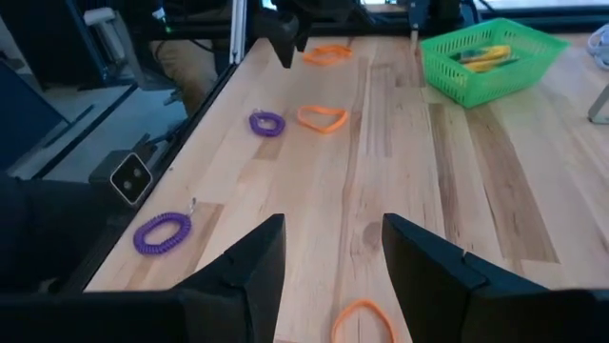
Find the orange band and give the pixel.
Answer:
(362, 321)

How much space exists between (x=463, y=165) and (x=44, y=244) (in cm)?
80.0

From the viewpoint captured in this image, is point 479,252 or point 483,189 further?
point 483,189

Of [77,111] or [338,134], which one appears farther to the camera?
[77,111]

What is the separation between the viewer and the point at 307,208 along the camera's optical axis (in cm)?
31.5

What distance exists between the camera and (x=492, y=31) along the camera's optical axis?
1.519 feet

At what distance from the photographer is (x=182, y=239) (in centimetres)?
29.8

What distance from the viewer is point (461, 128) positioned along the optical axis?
38.0 cm

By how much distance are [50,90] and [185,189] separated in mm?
2837

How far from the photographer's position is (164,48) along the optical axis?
3.723 ft

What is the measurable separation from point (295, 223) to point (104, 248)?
190mm

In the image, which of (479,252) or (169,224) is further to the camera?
(169,224)

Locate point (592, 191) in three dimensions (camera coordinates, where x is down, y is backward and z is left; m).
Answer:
(0.021, -0.297, -0.273)

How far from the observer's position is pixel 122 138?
1.825 metres

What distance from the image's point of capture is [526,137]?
0.358 m

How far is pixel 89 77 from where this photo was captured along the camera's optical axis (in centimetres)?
235.7

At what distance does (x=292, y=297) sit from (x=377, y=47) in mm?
467

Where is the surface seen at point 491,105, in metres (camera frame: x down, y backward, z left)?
(-0.087, -0.407, -0.240)
